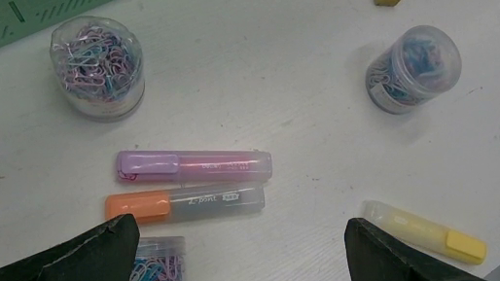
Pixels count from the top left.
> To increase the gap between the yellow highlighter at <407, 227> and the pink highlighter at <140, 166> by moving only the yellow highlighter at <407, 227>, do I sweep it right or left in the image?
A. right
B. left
A
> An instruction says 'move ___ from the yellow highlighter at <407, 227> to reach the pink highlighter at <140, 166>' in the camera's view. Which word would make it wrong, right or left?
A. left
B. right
B
